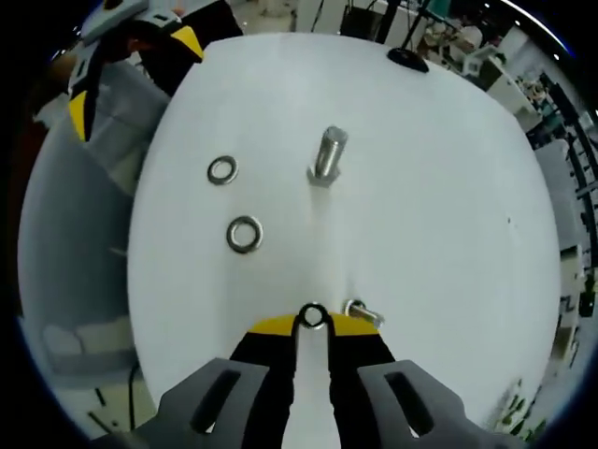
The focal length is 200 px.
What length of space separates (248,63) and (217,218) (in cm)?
28.7

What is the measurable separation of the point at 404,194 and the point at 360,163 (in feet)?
0.200

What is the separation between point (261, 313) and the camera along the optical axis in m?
0.164

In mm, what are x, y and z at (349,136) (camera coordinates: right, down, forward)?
(53, -111, 216)

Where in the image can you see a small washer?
[314,316]

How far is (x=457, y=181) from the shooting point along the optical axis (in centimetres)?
21.9

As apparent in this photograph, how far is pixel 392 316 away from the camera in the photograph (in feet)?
0.563

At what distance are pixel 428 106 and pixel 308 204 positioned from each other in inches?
11.73

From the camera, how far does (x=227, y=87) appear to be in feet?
0.744

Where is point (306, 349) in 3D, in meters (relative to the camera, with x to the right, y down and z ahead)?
(0.001, 0.111, 0.159)

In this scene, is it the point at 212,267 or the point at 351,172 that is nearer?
the point at 212,267

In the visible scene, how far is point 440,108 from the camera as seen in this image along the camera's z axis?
26.0cm

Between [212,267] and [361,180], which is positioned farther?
[361,180]

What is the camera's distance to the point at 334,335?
0.284 feet

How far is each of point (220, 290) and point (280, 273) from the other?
0.060 metres

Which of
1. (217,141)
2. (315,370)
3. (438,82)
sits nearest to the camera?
(315,370)

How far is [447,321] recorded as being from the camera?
0.566 feet

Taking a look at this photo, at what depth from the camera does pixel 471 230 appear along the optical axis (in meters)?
0.203
